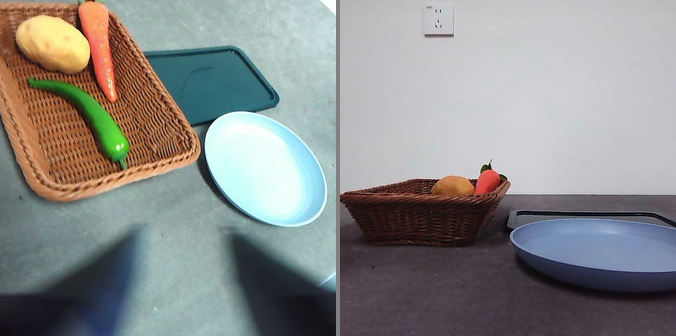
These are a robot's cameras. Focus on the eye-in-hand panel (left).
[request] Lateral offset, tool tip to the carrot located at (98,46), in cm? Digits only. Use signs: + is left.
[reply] +11.7
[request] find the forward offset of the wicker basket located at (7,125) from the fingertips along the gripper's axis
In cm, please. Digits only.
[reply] 20.0
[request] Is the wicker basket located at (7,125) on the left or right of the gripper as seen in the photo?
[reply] left
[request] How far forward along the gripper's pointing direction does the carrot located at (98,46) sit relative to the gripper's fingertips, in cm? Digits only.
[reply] 35.4
